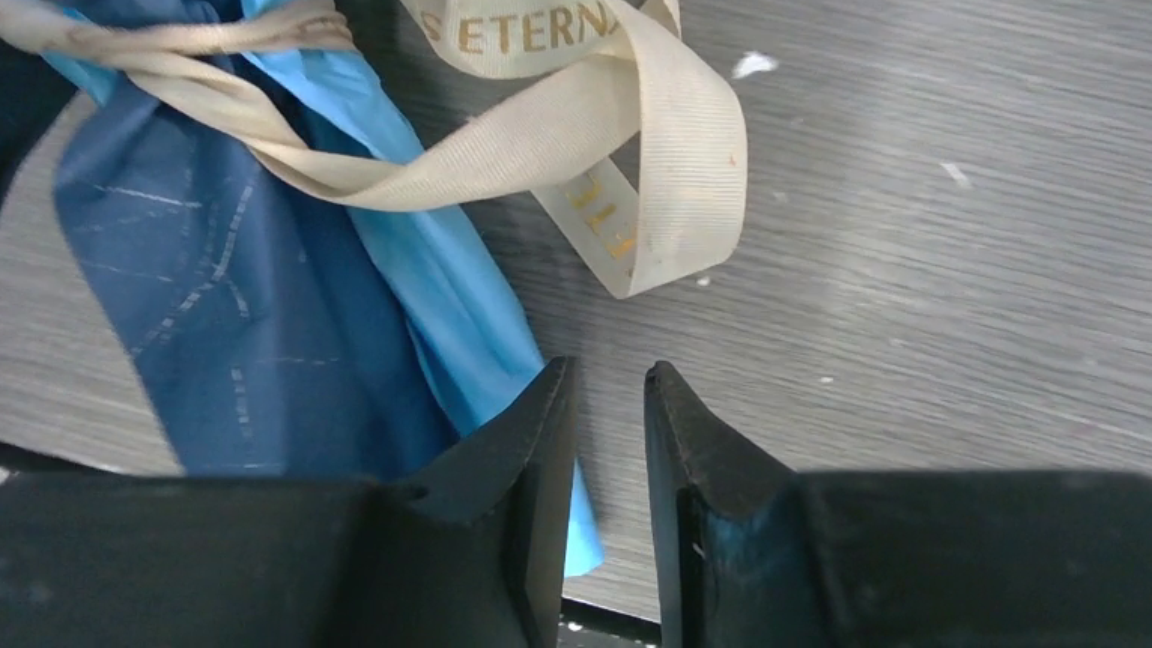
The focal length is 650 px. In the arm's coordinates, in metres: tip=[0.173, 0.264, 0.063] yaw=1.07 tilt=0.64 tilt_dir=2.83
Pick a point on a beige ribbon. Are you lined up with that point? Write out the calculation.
Beige ribbon: pixel (560, 35)
Where the gripper would land if lowered straight down: (634, 310)
Error right in the picture ≈ -0.020 m
Error up in the picture ≈ 0.079 m
Picture right, in the arm's axes = (cos(yaw), sin(yaw)) = (cos(1.07), sin(1.07)) = (0.480, 0.877)
Picture up, in the arm's axes = (-sin(yaw), cos(yaw)) = (-0.877, 0.480)
Move = error right × picture right + error up × picture up = -0.020 × (0.480, 0.877) + 0.079 × (-0.877, 0.480) = (-0.079, 0.020) m
New position = tip + move = (0.173, 0.264) + (-0.079, 0.020) = (0.094, 0.284) m
Distance to move = √((-0.079)² + 0.020²) = 0.081 m
Lined up (within 0.02 m)? 0.081 ≥ 0.02, so no
